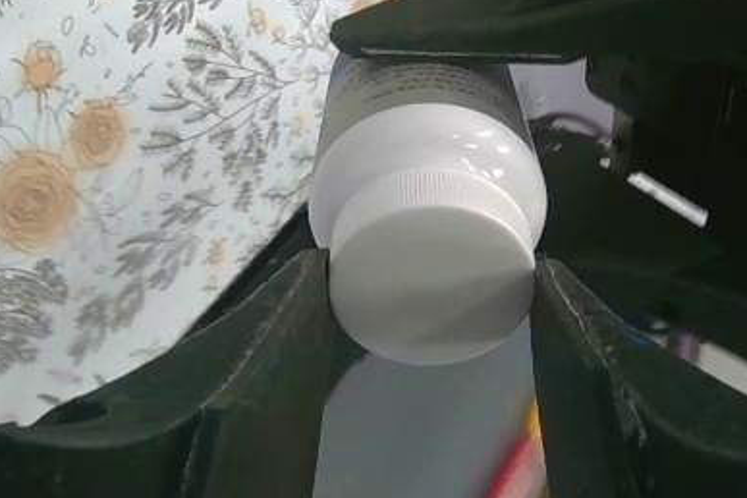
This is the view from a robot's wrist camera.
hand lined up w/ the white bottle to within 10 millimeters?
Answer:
no
